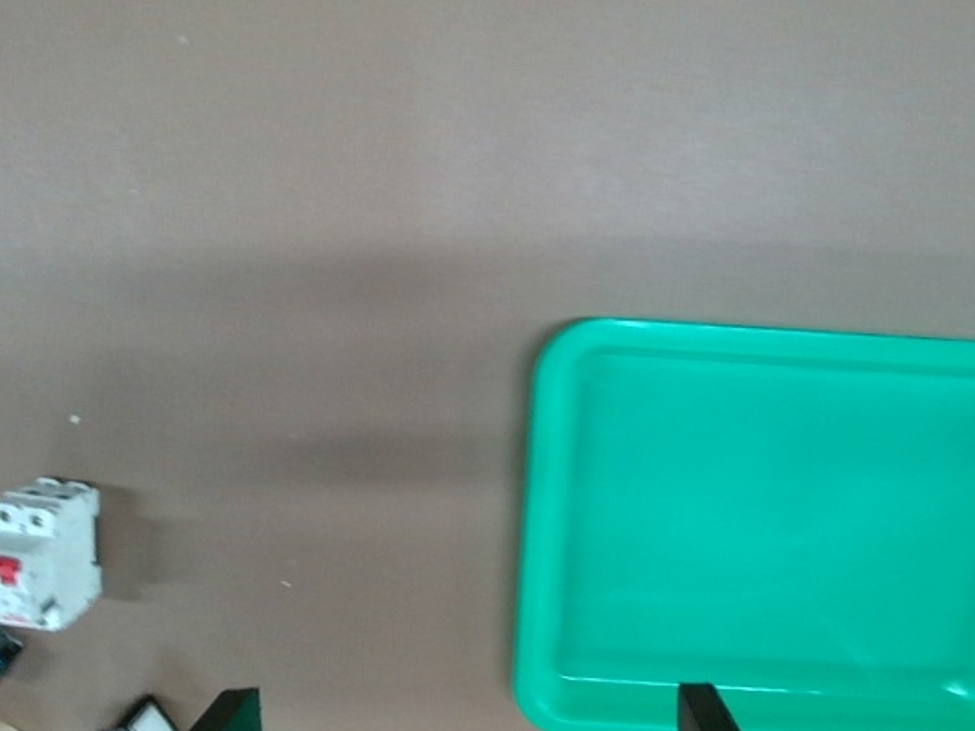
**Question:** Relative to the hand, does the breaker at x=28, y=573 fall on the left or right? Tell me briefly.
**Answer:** Horizontally, the breaker at x=28, y=573 is offset from the gripper to the left.

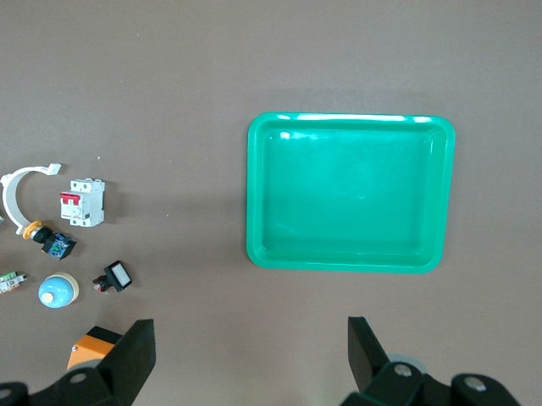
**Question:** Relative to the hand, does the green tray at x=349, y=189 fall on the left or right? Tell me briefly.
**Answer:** Horizontally, the green tray at x=349, y=189 is offset from the gripper to the right.

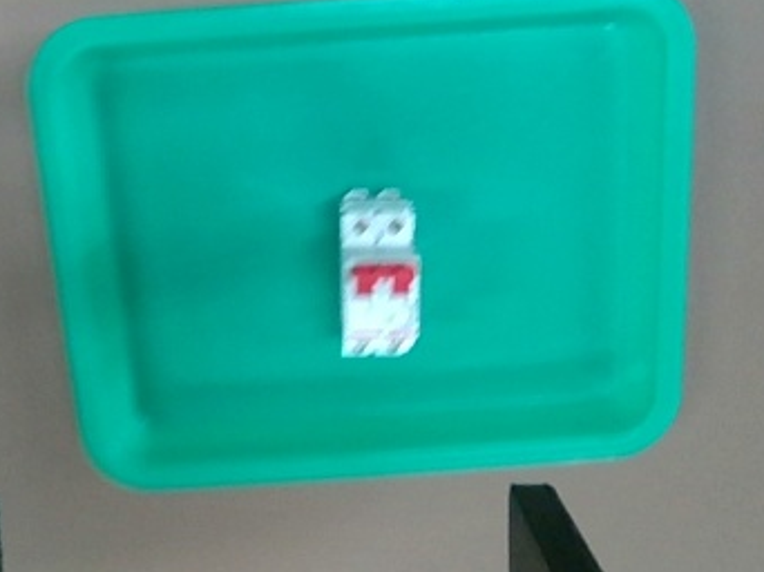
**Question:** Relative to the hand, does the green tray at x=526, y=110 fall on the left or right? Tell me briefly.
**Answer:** Horizontally, the green tray at x=526, y=110 is offset from the gripper to the right.

